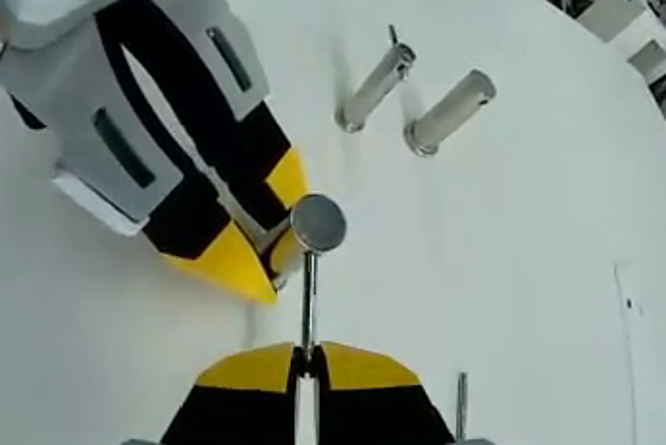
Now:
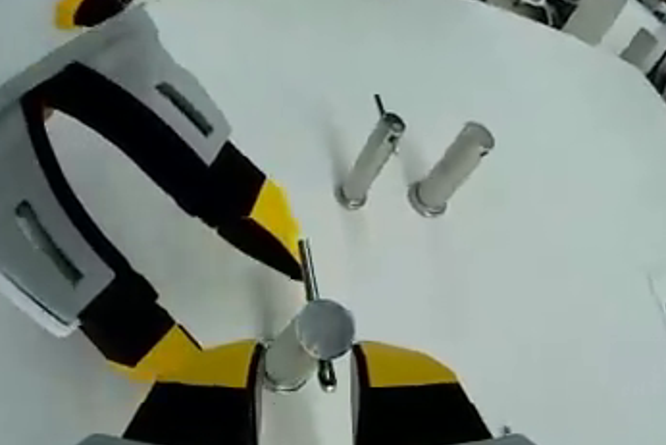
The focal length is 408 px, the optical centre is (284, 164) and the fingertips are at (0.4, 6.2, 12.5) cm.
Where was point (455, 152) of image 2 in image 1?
[454, 97]
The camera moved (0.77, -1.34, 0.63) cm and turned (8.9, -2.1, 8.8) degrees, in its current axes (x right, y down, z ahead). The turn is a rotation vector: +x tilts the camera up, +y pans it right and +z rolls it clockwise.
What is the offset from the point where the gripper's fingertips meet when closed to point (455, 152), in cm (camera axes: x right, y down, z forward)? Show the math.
Match in image 1: (454, 97)
Lens distortion: too large to triangulate
Estimated depth ≈ 20.7 cm
Right of the camera ≈ 9.3 cm
Down from the camera ≈ -0.6 cm
Offset = (right, down, depth) - fingertips = (9.3, -0.6, 20.7) - (0.4, 6.2, 12.5) = (8.9, -6.8, 8.2) cm
Would closing now pinch that exact spot? no
